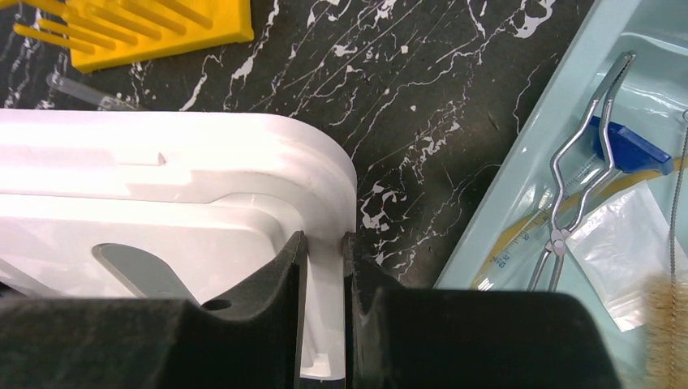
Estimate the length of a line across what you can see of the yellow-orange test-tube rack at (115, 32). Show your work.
Actual span ≈ 22.4 cm
Edges: (24, 36), (253, 36)
Span in pixels = 253 − 24 = 229 px
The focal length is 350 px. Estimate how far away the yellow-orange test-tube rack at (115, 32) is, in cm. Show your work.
Depth = focal length × actual span / span in pixels = 350 × 22.4 / 229 = 34.2 cm
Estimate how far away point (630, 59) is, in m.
0.183
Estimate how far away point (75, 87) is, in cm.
41.9
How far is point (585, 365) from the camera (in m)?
0.029
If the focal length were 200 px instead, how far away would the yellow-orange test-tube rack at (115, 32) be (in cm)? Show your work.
Depth = focal length × actual span / span in pixels = 200 × 22.4 / 229 = 19.6 cm
